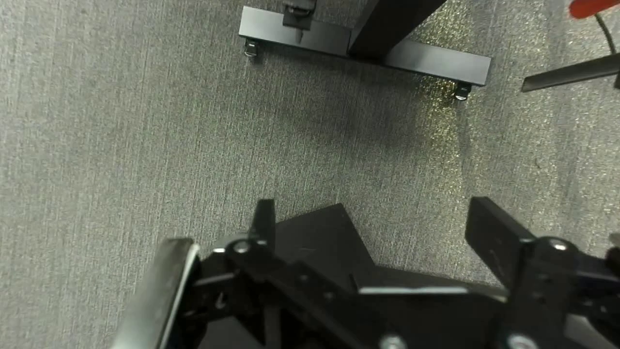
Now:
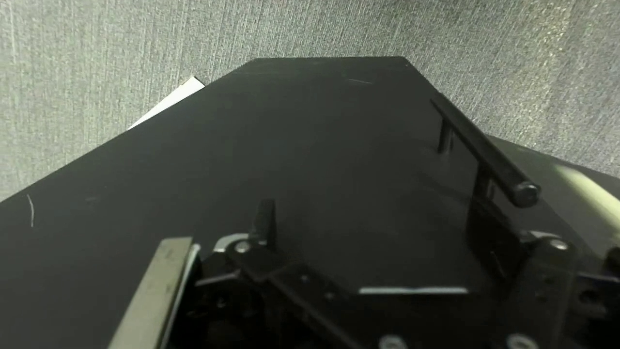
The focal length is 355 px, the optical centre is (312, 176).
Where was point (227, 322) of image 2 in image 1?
on the gripper
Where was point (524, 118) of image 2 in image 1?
[454, 252]
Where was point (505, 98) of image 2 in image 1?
[435, 238]
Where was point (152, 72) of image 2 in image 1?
[129, 257]
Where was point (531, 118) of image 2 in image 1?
[459, 251]
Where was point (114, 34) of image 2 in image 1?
[94, 230]
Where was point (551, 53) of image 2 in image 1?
[457, 200]
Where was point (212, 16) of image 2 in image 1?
[183, 205]
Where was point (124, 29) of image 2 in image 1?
[104, 224]
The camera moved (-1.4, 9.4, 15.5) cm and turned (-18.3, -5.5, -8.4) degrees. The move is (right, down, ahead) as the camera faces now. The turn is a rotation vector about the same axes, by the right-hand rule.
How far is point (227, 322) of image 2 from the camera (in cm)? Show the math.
In image 1: it moves with the camera, so can't triangulate
Depth ≈ 11.3 cm
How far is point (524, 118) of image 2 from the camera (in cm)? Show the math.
In image 1: (454, 252)
Lens distortion: small
Without the rotation = (454, 252) rotated by (18.3, 5.5, 8.4) degrees = (486, 161)
Parallax in y = 161 − 118 = 43 px
Pixels from centre = 161 − 176 = -15 px
Depth = (focal length × move down − pixels from centre × move ahead) / parallax = (355 × 9.4 − (-15) × 15.5) / 43 = (3337 − (-232.5)) / 43 = 3569.5 / 43 = 83.0 cm
